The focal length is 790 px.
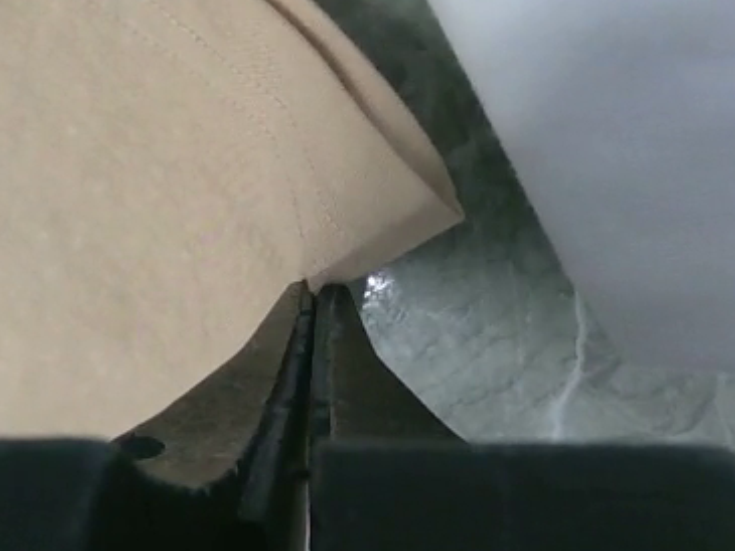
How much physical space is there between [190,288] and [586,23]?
0.104 metres

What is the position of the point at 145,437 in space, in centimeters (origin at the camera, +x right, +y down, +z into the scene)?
(-2.2, 1.6, 8.0)

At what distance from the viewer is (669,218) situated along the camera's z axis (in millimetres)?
104

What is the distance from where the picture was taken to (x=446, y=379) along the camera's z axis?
172 millimetres

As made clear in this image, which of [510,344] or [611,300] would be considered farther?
[510,344]

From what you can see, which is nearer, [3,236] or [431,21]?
[431,21]

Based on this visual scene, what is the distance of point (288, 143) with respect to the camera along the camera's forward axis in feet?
0.495

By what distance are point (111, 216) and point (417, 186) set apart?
0.067 m

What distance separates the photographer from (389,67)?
0.145m

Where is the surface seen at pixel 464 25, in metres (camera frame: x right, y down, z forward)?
(0.013, -0.035, 0.108)

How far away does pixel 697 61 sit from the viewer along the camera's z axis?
9.5 cm

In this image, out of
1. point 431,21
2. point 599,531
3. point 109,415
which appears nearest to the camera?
point 599,531

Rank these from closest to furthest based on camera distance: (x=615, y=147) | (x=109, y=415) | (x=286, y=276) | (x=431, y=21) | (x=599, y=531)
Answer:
(x=599, y=531) → (x=615, y=147) → (x=431, y=21) → (x=286, y=276) → (x=109, y=415)

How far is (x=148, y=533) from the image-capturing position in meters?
0.042

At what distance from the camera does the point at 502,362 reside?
16.8cm

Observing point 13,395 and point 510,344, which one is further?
point 13,395

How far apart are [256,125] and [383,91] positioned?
2.6cm

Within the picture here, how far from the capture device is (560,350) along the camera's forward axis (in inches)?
6.47

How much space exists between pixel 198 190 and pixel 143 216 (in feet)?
0.048

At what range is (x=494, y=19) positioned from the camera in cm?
10.4

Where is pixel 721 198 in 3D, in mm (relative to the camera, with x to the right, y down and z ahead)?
(44, -10, 100)

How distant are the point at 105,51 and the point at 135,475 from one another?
13.2 centimetres
